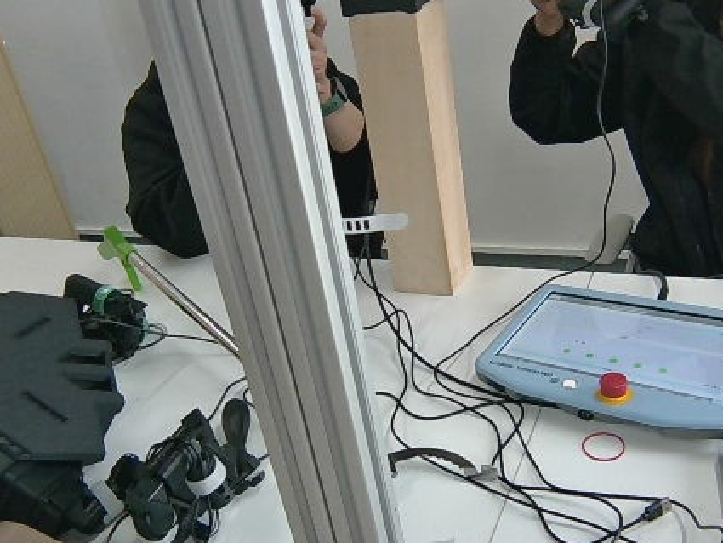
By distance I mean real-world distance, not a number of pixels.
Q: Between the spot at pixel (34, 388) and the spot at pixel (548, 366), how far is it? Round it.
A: That's roughly 22 inches.
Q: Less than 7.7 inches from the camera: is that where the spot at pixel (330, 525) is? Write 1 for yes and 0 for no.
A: 0
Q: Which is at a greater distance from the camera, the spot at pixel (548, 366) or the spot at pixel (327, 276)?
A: I think the spot at pixel (548, 366).
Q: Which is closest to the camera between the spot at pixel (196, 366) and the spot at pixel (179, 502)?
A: the spot at pixel (179, 502)
